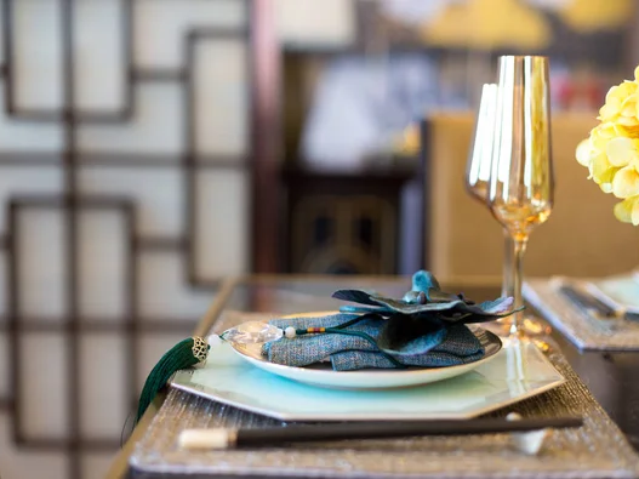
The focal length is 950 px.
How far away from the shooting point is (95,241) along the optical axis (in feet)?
8.31

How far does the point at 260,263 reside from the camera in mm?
2558

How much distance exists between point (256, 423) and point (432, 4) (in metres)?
3.25

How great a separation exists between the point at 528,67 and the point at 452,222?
81cm

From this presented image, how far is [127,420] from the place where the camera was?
2.77ft

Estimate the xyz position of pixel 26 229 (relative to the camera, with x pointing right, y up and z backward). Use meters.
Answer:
(-0.77, 0.03, -2.52)

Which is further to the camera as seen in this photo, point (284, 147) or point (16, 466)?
point (284, 147)

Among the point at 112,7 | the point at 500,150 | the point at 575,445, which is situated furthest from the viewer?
the point at 112,7

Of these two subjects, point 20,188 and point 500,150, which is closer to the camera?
point 500,150

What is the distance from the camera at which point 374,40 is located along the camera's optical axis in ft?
12.3

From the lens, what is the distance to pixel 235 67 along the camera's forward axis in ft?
8.19

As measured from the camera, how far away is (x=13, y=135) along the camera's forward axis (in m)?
2.49

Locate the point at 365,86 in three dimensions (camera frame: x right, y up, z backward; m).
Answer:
(0.19, 0.62, -3.85)

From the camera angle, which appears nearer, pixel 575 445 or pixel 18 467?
pixel 575 445

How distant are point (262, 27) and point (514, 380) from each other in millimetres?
1794

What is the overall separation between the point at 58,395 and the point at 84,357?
5.0 inches

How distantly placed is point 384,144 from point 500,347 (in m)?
2.97

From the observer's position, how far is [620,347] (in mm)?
1023

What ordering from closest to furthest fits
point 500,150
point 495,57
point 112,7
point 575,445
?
point 575,445 → point 500,150 → point 112,7 → point 495,57

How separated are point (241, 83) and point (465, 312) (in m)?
1.78

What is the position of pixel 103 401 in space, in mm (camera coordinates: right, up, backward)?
(-579, -436, -2568)

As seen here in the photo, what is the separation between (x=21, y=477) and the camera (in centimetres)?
257

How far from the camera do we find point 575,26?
3806 mm
